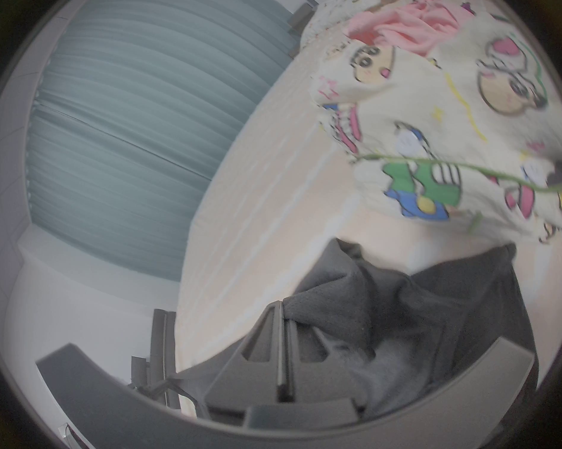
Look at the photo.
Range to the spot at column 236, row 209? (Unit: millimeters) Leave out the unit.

376

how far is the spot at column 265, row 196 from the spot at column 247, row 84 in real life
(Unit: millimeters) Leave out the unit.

1291

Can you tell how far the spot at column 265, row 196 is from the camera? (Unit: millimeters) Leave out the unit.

276

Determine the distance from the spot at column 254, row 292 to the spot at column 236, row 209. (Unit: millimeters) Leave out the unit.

230

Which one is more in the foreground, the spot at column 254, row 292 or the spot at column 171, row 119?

spot at column 254, row 292

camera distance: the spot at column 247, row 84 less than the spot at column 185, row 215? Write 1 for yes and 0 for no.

1

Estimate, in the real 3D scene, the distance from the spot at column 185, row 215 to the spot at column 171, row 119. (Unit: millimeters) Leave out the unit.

931

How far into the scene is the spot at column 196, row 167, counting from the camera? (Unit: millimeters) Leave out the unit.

1222

